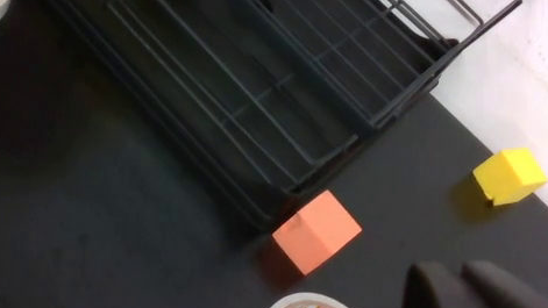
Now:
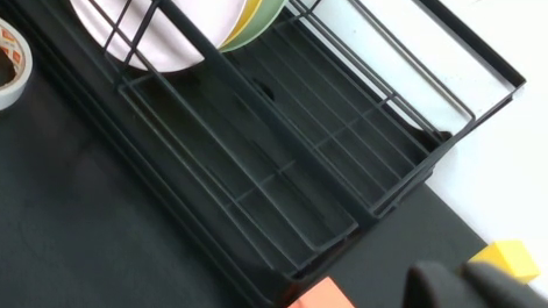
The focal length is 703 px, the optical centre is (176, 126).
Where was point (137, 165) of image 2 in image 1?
[130, 83]
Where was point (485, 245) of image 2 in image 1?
[491, 155]
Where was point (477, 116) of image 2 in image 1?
[485, 21]
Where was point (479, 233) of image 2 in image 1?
[485, 141]
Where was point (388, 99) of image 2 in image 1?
[392, 7]
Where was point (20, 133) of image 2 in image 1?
[6, 52]
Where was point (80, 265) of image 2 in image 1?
[74, 185]
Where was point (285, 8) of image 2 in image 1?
out of view
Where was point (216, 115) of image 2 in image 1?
[212, 29]
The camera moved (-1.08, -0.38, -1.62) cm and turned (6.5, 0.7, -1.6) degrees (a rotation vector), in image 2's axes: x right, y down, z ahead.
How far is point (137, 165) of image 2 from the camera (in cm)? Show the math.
Match in image 1: (130, 83)
Lens distortion: small
Corrected for the turn = (130, 83) rotated by (-6.5, -0.7, 1.6) degrees = (121, 161)
Shift in x = 121 - 137 = -16 px
Pixels from centre = 121 - 176 = -55 px
Depth = (focal length * move right - pixels from centre * move ahead) / shift = (703 * (-1.08) - (-55) * (-1.62)) / (-16) = (-759.24 - 89.1) / (-16) = -848.34 / (-16) = 53.0 cm
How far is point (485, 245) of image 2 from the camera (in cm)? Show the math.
Match in image 1: (491, 155)
Lens distortion: small
Corrected for the turn = (491, 155) rotated by (-6.5, -0.7, 1.6) degrees = (482, 244)
Shift in x = 482 - 485 = -3 px, too small to triangulate
Depth by eye: about 68.4 cm
